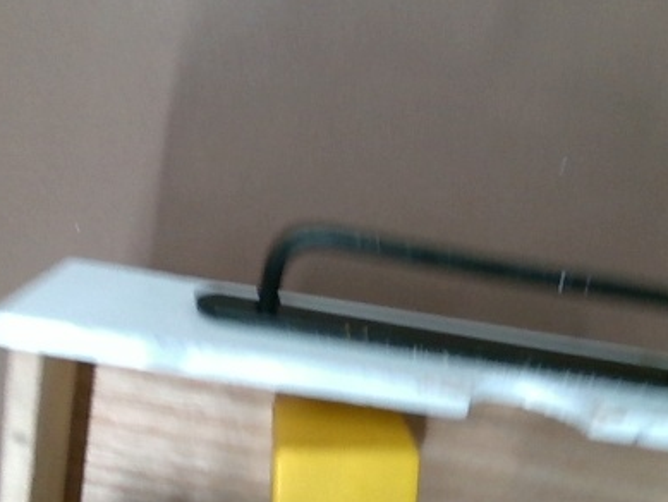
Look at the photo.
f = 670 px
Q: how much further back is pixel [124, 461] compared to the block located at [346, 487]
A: Roughly 4.3 cm
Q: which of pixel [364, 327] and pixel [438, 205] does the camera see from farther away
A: Pixel [438, 205]
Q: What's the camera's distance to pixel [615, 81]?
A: Roughly 36.8 cm
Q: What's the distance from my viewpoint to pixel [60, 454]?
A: Roughly 24.0 cm
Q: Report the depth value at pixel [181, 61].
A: Roughly 34.8 cm
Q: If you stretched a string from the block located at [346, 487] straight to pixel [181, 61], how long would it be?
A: Roughly 23.4 cm
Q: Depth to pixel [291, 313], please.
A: Roughly 21.8 cm
